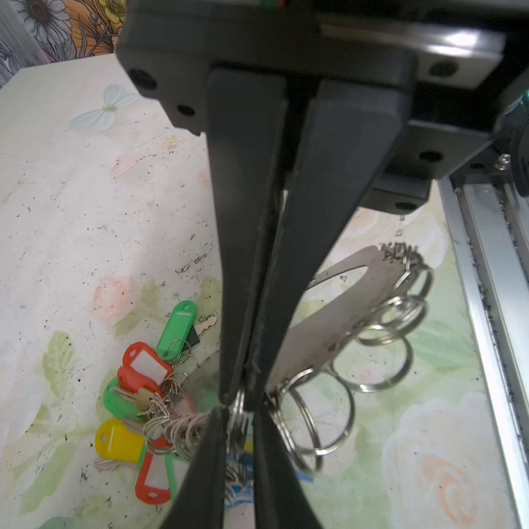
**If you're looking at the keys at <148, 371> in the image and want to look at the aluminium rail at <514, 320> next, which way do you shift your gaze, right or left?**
right

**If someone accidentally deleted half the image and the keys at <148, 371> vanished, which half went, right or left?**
left

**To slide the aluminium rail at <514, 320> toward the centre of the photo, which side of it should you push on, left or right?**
right

